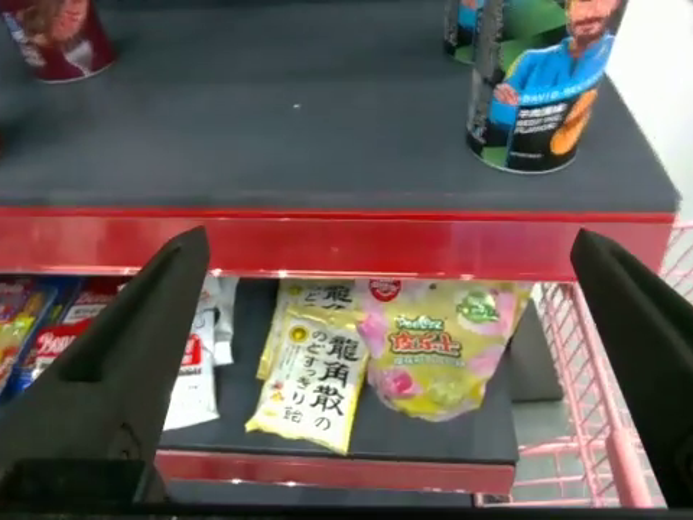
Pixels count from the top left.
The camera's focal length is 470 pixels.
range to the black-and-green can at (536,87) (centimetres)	23.2
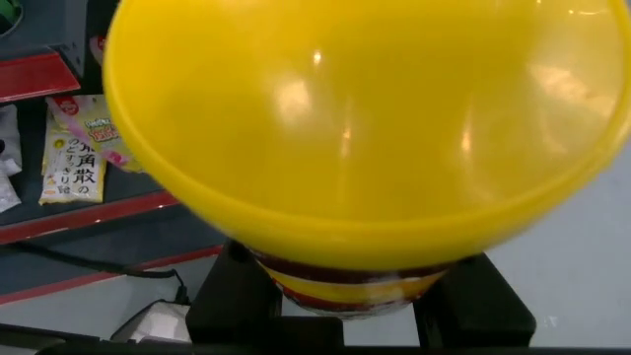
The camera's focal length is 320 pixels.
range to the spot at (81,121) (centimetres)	62.2
